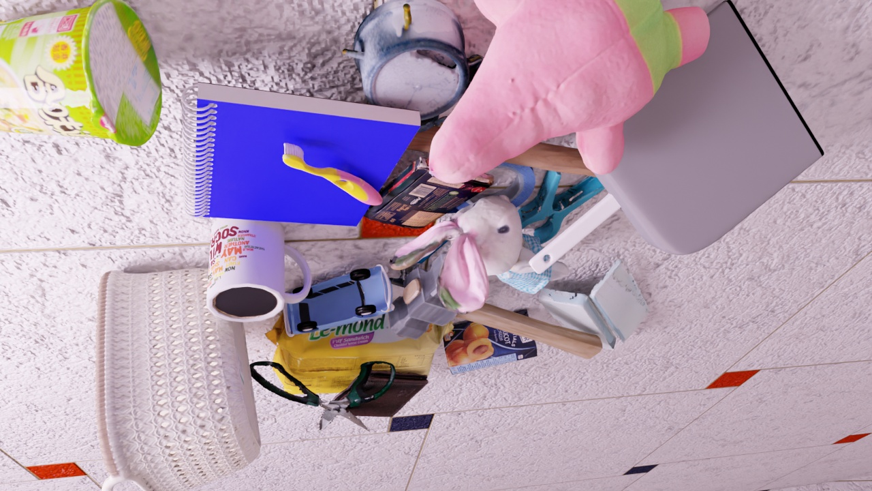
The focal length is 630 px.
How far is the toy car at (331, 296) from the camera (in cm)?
75.0
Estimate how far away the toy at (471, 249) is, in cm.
64.8
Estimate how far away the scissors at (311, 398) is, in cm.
81.7
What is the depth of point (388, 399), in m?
0.861
